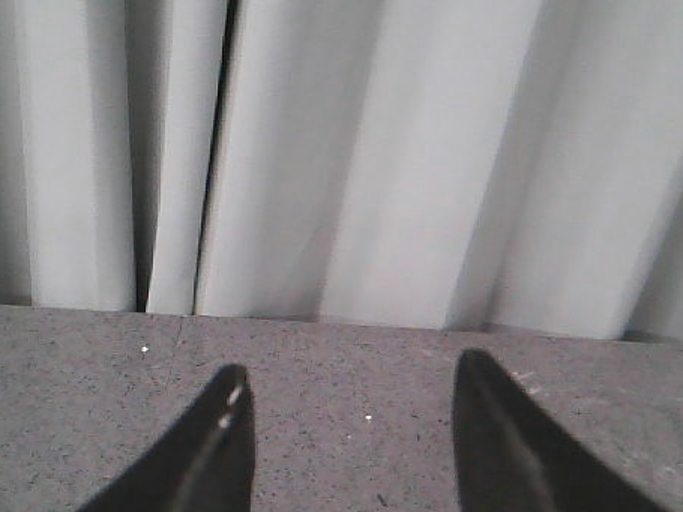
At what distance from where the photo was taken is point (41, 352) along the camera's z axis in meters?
0.619

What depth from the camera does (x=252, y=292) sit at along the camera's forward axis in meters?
0.682

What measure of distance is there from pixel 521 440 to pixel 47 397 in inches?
22.00

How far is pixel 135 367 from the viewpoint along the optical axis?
61.8cm

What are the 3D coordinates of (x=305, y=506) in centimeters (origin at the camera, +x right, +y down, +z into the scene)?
(-2.5, 17.4, 52.9)

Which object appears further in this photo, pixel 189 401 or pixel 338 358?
pixel 338 358

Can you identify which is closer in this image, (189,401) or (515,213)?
(189,401)

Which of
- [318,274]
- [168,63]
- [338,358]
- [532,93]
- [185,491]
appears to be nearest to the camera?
[185,491]

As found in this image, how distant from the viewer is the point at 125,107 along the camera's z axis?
0.577 metres

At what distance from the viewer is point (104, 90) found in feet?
1.817

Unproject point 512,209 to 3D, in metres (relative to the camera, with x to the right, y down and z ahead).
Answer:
(0.155, -0.042, 0.668)

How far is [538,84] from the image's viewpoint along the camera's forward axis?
0.589 metres

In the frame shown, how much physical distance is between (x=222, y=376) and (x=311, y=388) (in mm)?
521

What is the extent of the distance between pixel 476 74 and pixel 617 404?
0.311m

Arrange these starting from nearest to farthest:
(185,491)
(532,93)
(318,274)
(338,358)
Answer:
(185,491) → (532,93) → (338,358) → (318,274)

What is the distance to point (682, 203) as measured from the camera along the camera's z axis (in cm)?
68.0

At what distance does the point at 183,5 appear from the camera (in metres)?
0.521

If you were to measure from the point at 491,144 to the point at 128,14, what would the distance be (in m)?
0.300

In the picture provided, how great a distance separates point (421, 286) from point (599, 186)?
0.183 m

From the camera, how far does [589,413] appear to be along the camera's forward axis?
637 millimetres

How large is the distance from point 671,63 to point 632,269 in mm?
195

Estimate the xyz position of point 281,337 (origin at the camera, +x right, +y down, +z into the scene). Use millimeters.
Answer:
(-54, 72, 669)

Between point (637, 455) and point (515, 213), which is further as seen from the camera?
point (515, 213)
